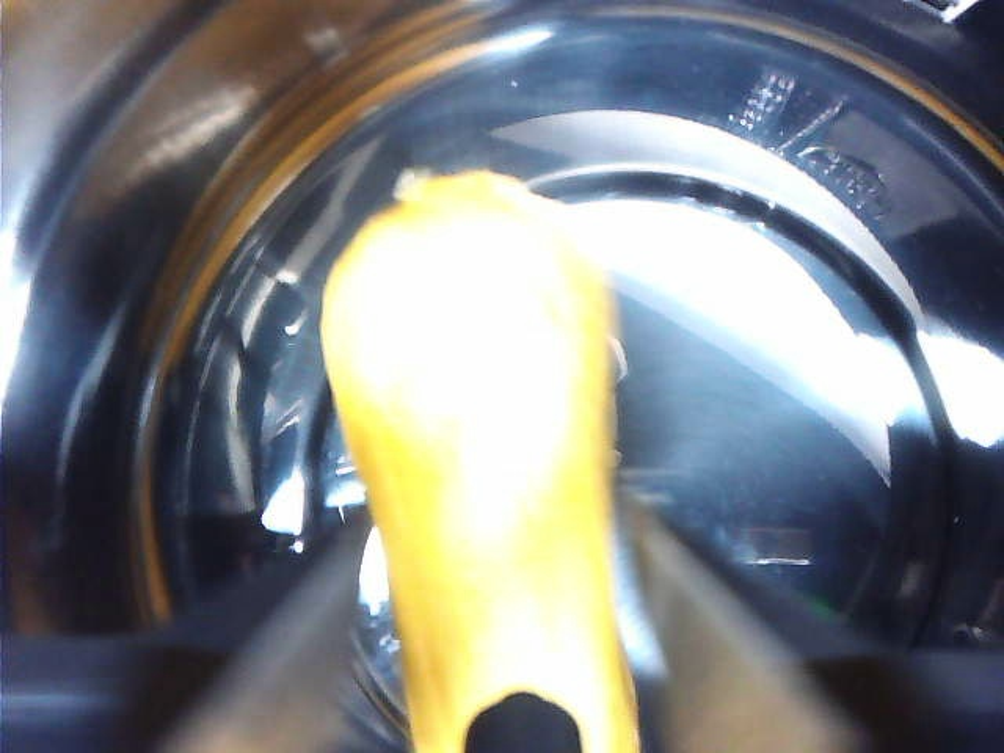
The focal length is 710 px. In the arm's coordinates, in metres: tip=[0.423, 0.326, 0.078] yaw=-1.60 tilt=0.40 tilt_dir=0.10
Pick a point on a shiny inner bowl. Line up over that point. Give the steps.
Shiny inner bowl: at (785, 394)
Going straight down, the gripper lands at: (513, 510)
Offset right in the picture ≈ 0.059 m
Offset up in the picture ≈ 0.023 m
Picture right, in the arm's axes = (cos(yaw), sin(yaw)) = (cos(-1.60), sin(-1.60)) = (-0.029, -1.000)
Picture up, in the arm's axes = (-sin(yaw), cos(yaw)) = (1.000, -0.029)
Move = offset right × picture right + offset up × picture up = 0.059 × (-0.029, -1.000) + 0.023 × (1.000, -0.029) = (0.021, -0.060) m
Target = tip + move = (0.423, 0.326) + (0.021, -0.060) = (0.444, 0.266) m
Distance to move = √(0.021² + (-0.060)²) = 0.064 m
Lined up before moving (within 0.02 m)? 0.064 ≥ 0.02, so no
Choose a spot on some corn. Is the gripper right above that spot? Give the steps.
Corn: at (472, 441)
Going straight down, the gripper lands at: (513, 510)
Offset right in the picture ≈ -0.004 m
Offset up in the picture ≈ 0.015 m
Picture right, in the arm's axes = (cos(yaw), sin(yaw)) = (cos(-1.60), sin(-1.60)) = (-0.029, -1.000)
Picture up, in the arm's axes = (-sin(yaw), cos(yaw)) = (1.000, -0.029)
Move = offset right × picture right + offset up × picture up = -0.004 × (-0.029, -1.000) + 0.015 × (1.000, -0.029) = (0.015, 0.004) m
Target = tip + move = (0.423, 0.326) + (0.015, 0.004) = (0.438, 0.330) m
Distance to move = √(0.015² + 0.004²) = 0.016 m
Lined up (within 0.02 m)? 0.016 < 0.02, so yes
